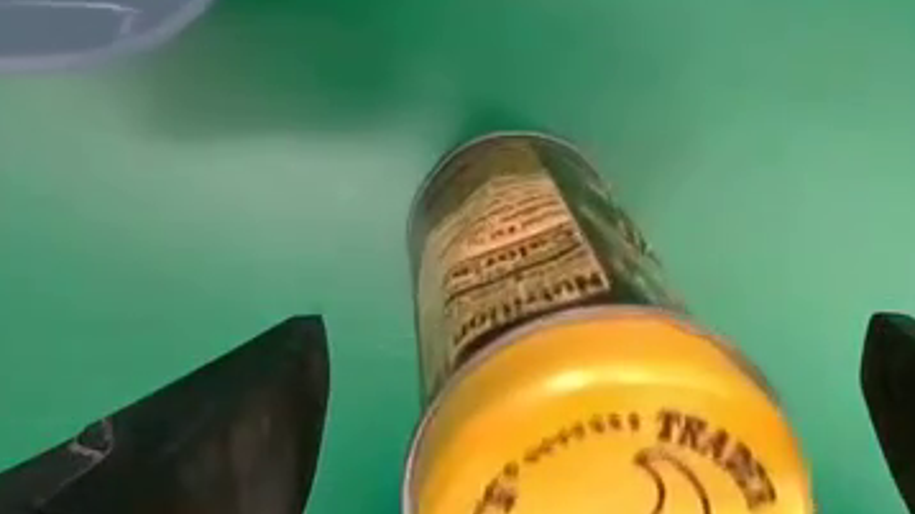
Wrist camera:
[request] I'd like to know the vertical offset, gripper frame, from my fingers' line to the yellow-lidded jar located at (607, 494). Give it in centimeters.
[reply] 0.5 cm down.
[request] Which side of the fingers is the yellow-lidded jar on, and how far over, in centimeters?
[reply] 0.3 cm to the left.
